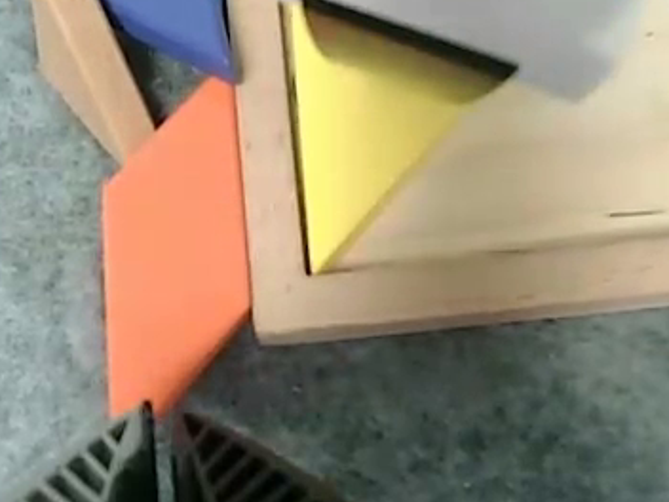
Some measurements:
Along its longest axis, how long is the orange parallelogram near (x=179, y=244)? Answer: 47mm.
Does the orange parallelogram near (x=179, y=244) measure wider than 50mm across? Answer: No
So how far away from us is the orange parallelogram near (x=179, y=244) in this picture? Answer: Roughly 139mm from the viewpoint.
